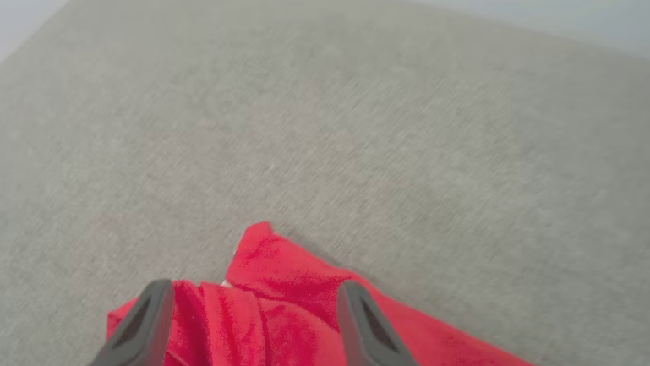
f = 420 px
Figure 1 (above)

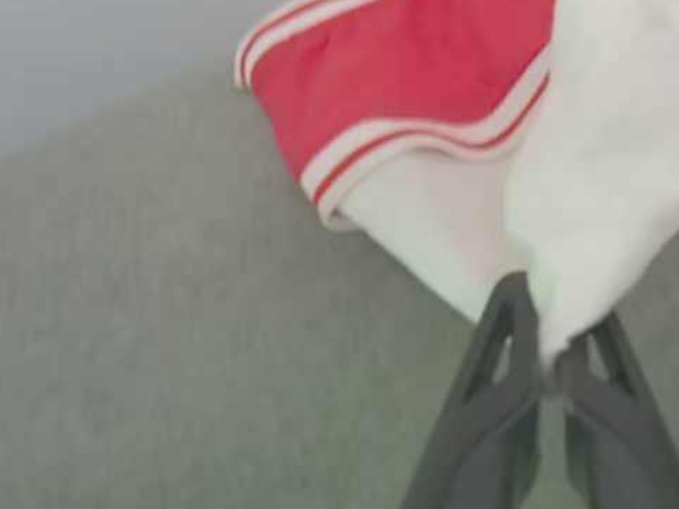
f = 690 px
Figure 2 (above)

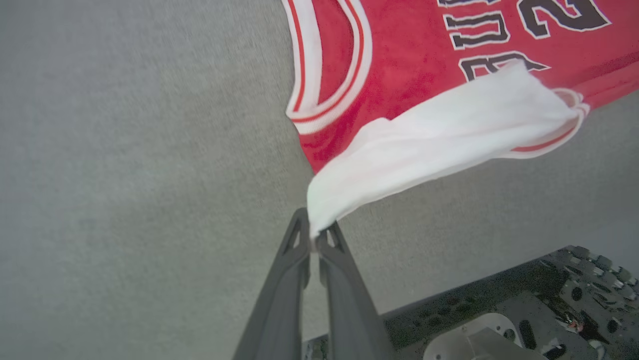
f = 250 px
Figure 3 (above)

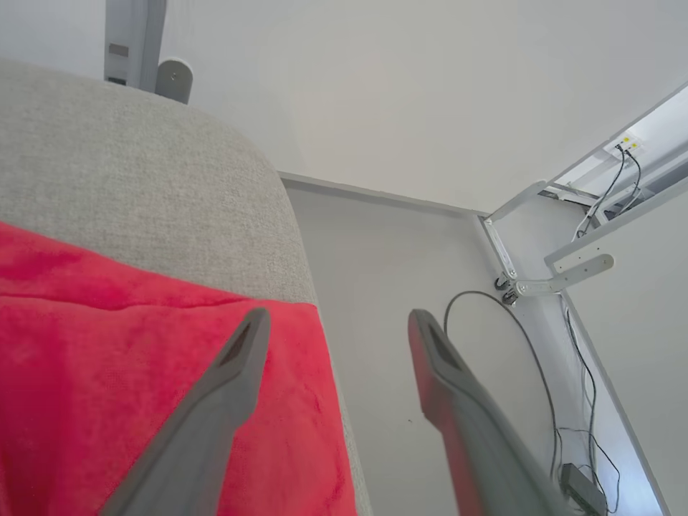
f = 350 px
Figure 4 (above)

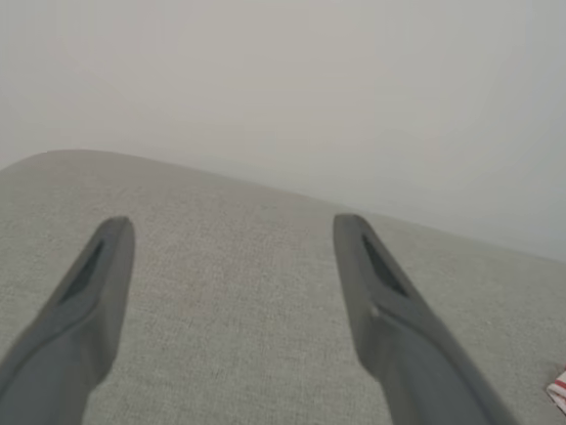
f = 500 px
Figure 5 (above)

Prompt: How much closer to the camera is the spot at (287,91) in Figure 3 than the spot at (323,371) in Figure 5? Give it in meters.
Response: 0.118 meters

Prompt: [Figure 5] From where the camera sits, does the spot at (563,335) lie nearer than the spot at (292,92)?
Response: yes

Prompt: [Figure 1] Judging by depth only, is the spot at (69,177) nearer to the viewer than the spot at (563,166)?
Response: no

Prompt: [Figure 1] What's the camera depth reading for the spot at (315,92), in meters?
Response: approx. 0.294 meters

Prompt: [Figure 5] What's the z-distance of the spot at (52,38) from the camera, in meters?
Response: approx. 0.627 meters

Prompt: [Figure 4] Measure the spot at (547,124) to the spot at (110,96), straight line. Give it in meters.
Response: approx. 0.852 meters

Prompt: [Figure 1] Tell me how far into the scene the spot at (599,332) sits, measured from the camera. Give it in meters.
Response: approx. 0.192 meters

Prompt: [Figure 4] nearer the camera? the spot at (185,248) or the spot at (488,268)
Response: the spot at (185,248)

